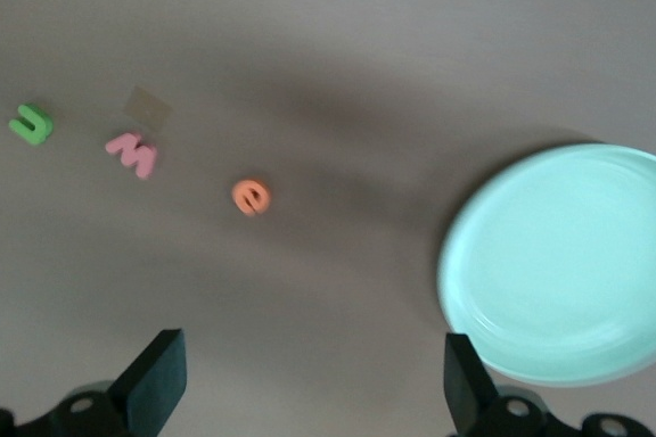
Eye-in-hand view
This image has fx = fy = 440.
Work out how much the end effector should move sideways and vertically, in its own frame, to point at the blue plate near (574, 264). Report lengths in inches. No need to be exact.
Right: 7 in / down: 1 in
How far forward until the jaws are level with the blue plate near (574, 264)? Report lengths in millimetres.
About 173 mm
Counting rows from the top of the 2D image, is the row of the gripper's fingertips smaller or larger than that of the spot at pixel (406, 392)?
Smaller
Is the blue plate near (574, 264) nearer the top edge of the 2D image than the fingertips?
Yes
